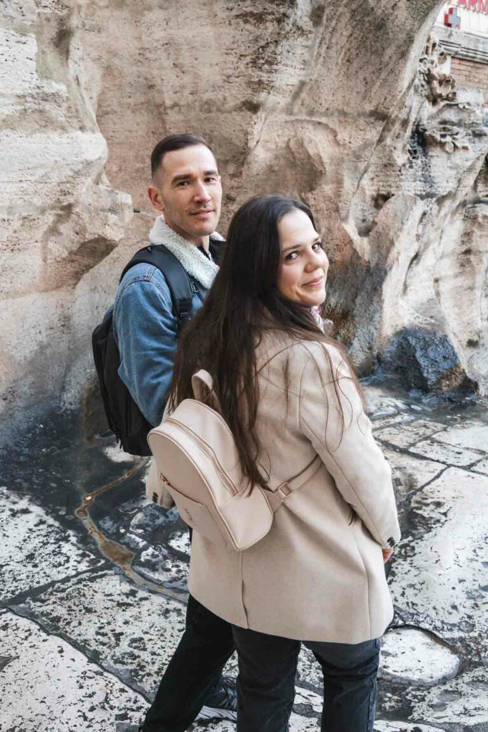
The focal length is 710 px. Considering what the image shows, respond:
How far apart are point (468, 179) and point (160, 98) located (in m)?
2.67

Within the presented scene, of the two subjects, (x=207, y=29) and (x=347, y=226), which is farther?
(x=347, y=226)

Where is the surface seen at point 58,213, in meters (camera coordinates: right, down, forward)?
(-0.83, -0.68, 3.17)

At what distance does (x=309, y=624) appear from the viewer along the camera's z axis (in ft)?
4.16

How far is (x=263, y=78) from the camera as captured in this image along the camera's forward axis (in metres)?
3.62

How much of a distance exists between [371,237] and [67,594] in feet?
10.6

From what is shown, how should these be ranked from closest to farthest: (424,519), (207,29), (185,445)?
(185,445) < (424,519) < (207,29)

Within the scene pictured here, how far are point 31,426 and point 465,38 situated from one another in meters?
7.86

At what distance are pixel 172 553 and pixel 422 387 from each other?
8.11ft

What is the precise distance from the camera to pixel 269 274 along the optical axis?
130 centimetres

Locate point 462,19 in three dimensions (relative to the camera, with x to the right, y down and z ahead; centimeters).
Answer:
(309, -490, 1005)

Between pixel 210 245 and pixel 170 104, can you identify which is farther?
pixel 170 104

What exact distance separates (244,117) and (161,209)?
2096mm

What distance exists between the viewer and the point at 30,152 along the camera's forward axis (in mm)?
2932

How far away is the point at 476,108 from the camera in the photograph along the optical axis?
4953 millimetres

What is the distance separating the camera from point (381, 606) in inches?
50.6

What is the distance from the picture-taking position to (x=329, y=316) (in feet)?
15.4

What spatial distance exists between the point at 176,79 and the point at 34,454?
78.2 inches

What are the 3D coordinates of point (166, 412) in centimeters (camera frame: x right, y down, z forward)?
(-16, 9, 146)

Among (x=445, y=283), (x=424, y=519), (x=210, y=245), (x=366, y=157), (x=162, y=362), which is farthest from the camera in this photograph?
(x=445, y=283)

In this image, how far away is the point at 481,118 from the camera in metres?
4.98

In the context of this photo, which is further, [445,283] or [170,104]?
[445,283]

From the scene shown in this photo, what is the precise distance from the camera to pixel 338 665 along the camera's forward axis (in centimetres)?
132
